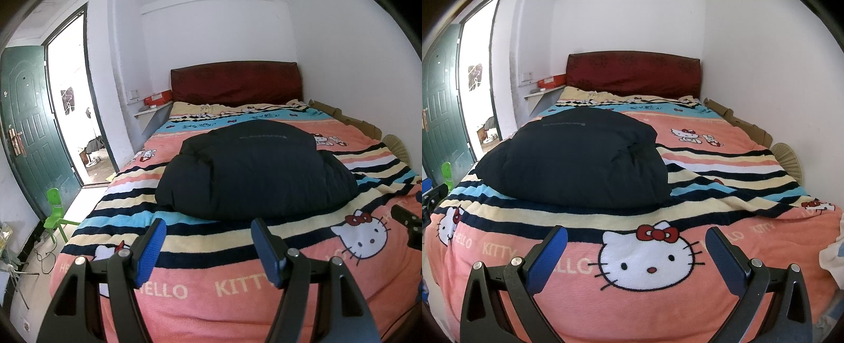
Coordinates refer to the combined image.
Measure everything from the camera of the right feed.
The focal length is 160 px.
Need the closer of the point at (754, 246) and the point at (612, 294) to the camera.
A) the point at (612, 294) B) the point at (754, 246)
A
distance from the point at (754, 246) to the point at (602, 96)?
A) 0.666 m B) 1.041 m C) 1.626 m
C
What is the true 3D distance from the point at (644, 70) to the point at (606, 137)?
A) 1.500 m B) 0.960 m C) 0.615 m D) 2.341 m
A
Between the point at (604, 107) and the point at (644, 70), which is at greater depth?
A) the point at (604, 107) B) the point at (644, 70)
B
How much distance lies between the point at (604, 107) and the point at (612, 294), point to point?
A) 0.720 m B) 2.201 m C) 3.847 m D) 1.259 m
D
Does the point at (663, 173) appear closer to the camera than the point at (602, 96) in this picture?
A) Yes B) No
A
